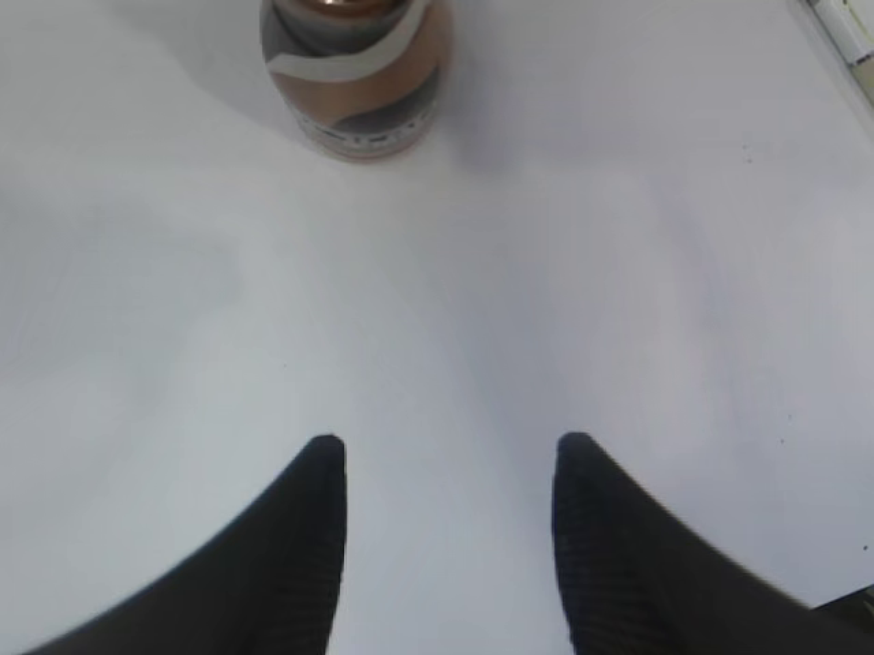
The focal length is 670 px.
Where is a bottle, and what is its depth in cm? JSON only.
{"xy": [359, 67], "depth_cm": 17.6}
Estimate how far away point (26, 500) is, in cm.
27.7
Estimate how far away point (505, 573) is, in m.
0.293
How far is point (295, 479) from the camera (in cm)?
9.9
